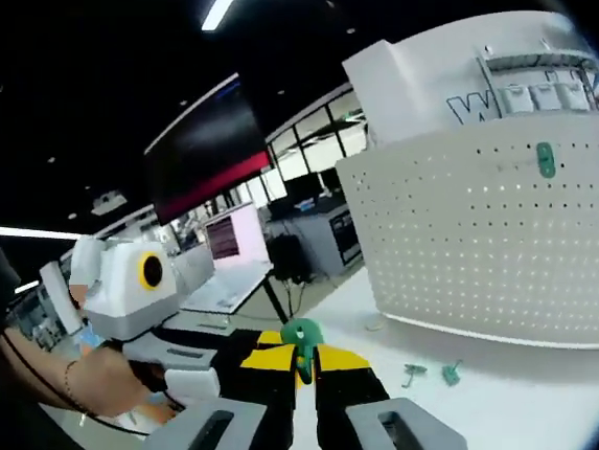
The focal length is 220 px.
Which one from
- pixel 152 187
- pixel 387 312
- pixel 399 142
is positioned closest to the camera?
pixel 399 142

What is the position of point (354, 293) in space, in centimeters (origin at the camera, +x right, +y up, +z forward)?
(16.7, -20.5, 62.9)

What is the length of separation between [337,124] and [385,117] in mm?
1589

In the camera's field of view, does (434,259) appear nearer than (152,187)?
Yes

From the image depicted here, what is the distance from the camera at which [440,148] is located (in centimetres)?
25.3

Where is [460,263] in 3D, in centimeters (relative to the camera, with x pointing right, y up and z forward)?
(26.0, -5.6, 28.5)

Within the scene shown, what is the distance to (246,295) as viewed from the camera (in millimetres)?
642

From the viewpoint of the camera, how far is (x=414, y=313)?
39.8cm

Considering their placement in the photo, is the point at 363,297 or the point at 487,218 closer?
the point at 487,218

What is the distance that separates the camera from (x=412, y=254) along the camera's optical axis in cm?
36.0

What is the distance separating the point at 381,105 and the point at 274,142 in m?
3.492

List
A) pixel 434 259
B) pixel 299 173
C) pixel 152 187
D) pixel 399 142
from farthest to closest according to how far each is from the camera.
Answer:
pixel 299 173
pixel 152 187
pixel 434 259
pixel 399 142

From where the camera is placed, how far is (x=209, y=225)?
0.921 m

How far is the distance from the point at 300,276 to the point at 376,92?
8.389 ft

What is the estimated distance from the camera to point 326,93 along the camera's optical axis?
3.507 m

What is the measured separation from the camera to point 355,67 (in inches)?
91.46

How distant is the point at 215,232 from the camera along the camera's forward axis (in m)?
0.903

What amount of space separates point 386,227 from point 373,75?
2729 mm

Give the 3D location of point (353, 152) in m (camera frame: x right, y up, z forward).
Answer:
(0.975, 1.334, 3.803)

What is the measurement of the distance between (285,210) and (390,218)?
2749 millimetres

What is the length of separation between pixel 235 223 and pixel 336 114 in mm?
3670

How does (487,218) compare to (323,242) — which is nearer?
(487,218)

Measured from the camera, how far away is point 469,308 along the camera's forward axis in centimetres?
28.5
